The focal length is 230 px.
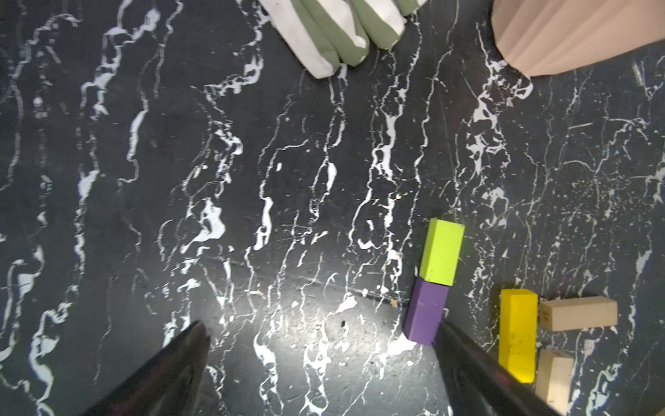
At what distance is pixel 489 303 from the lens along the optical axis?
258mm

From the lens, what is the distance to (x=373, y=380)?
253 millimetres

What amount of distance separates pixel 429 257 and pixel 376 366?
0.13m

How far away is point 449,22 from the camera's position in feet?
0.80

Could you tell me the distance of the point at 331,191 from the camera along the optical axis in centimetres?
24.3

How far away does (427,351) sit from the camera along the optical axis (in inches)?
10.05

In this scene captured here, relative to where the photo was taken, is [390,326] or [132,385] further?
[390,326]

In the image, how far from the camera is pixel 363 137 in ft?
0.80

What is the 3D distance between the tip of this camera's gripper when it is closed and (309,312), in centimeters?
16.3

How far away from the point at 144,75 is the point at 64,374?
294 mm

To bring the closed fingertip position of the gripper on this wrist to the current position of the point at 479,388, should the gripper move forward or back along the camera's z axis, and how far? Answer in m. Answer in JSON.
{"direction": "back", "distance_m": 0.025}

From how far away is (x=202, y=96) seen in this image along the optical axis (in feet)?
0.77

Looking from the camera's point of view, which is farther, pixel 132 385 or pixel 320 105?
pixel 320 105

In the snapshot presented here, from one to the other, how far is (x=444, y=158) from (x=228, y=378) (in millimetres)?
317

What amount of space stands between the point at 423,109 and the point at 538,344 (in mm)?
279

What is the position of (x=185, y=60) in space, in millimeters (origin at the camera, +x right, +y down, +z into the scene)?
(-139, -133, 231)

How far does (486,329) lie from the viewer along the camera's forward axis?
259mm

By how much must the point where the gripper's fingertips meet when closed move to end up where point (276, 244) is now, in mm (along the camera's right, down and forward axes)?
(-51, -11, 147)

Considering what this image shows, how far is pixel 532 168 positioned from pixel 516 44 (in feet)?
0.39

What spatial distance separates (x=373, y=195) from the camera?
0.25 meters

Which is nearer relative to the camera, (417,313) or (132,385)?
(132,385)

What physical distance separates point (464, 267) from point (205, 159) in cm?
29.4

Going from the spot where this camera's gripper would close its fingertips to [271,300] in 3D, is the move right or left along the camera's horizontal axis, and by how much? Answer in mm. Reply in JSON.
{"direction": "left", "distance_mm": 57}

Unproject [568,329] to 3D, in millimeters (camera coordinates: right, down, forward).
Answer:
(260, 125, 249)

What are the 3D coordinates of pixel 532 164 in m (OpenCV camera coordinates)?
(0.226, -0.041, 0.254)
